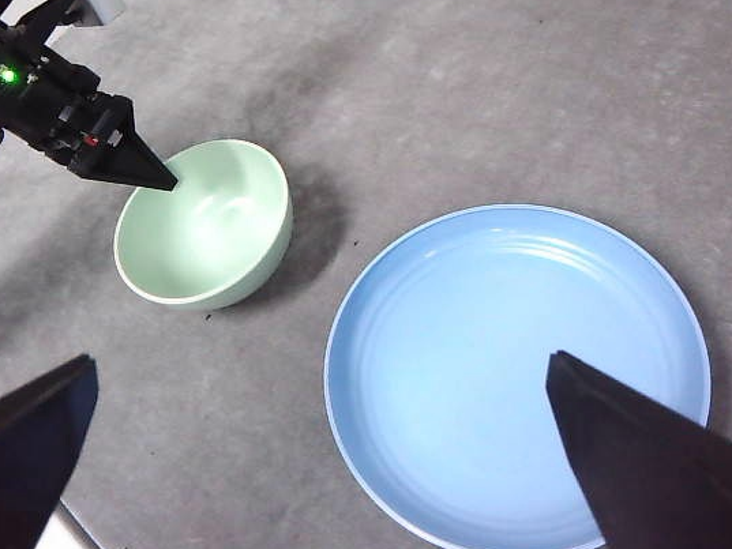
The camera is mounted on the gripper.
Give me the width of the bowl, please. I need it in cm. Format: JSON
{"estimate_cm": 13.4}
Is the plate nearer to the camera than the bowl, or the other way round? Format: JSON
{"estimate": "plate"}
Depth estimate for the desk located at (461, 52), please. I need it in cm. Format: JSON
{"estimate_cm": 51.5}
